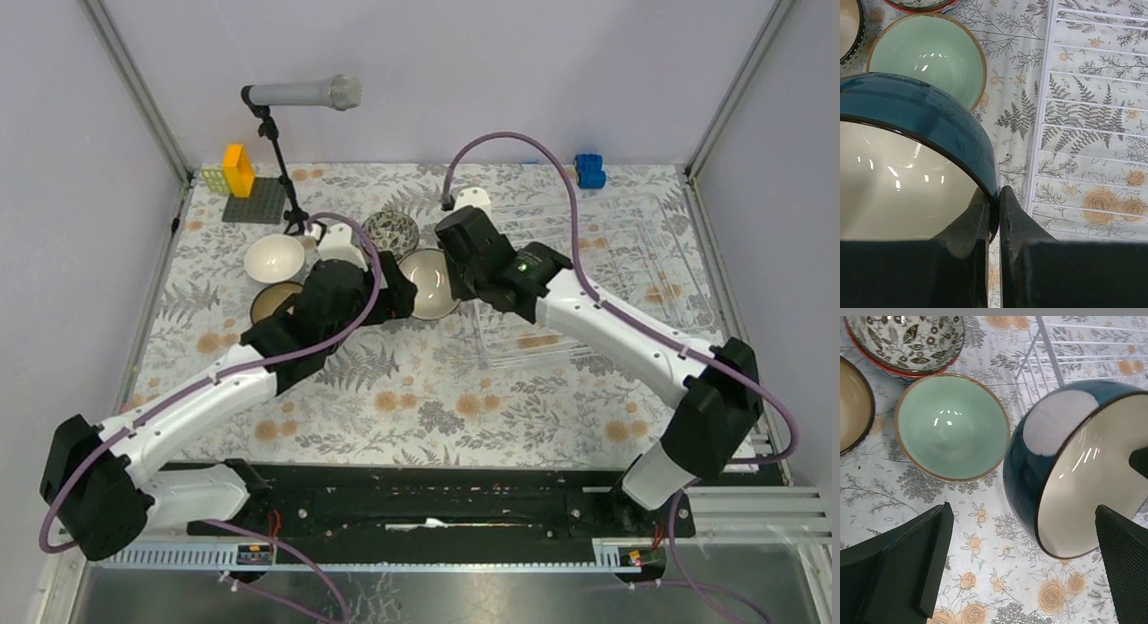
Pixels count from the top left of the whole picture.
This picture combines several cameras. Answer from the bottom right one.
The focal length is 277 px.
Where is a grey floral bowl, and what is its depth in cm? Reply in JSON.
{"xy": [907, 342], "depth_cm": 32.4}
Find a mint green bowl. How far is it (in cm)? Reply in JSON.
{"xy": [952, 425], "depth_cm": 34.9}
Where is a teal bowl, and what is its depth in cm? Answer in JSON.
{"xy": [1036, 463], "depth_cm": 13.4}
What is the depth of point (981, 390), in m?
0.31
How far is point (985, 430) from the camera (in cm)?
33.2
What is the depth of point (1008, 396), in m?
0.40
